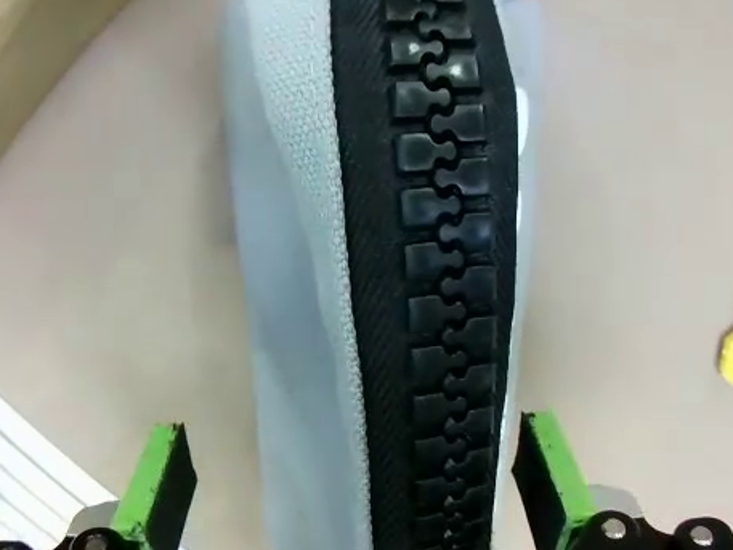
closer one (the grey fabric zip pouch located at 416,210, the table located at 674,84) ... the grey fabric zip pouch
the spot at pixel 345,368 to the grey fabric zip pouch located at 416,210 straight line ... 0.028 meters
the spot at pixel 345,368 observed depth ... 0.093 meters
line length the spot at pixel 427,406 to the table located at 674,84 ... 0.143 meters
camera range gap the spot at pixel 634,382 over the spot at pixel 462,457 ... 0.107 meters
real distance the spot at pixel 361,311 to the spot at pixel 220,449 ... 0.137 meters
